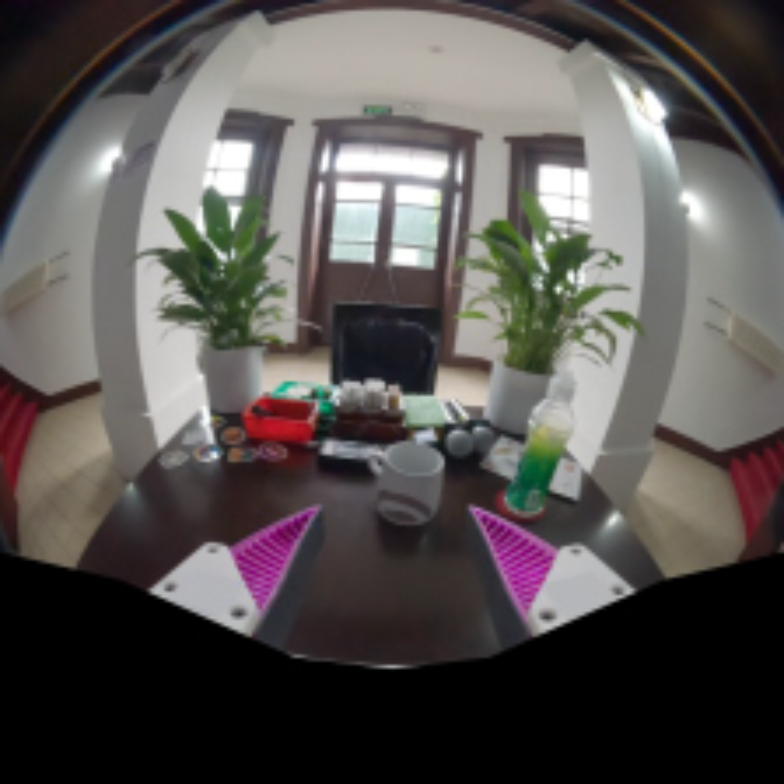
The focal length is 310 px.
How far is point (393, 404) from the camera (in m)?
0.660
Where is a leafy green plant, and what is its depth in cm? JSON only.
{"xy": [558, 316], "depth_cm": 62.2}
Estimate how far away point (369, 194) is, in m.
3.230
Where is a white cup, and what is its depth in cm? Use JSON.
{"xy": [414, 498], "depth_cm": 39.2}
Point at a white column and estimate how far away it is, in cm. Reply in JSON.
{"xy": [603, 442], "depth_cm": 111.7}
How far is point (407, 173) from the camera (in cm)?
310.2
